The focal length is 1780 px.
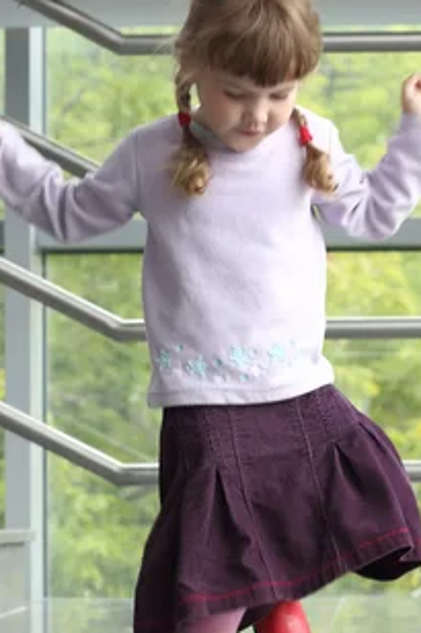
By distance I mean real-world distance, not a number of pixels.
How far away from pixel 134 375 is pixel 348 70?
29.5 inches

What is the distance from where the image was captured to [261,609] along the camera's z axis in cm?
198

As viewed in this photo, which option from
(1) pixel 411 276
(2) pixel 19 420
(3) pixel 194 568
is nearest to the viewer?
(3) pixel 194 568

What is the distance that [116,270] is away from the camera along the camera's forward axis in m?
3.59

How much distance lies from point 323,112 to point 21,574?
1.10 metres

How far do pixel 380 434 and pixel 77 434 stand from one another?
1.67 m

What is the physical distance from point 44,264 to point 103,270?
120 mm

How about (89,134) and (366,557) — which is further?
(89,134)

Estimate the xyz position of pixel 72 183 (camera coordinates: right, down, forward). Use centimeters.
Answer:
(-16, -15, 203)

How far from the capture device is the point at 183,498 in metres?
1.94

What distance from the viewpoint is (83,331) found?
3.59 m

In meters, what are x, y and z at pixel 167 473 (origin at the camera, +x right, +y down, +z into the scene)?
(-0.05, 0.18, 2.00)

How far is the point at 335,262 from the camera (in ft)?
11.7

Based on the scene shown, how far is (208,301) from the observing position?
195 centimetres

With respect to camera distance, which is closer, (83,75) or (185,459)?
(185,459)

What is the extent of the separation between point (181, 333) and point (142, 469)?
0.39m

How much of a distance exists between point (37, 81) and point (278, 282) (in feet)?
5.78

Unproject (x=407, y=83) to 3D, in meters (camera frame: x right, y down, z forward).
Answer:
(0.22, -0.26, 1.97)

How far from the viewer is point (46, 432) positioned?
2292mm

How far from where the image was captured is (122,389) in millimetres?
3601

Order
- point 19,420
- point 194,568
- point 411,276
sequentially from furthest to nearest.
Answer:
point 411,276, point 19,420, point 194,568

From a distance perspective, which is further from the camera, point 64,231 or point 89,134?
point 89,134

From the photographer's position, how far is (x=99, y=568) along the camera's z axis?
11.7 ft
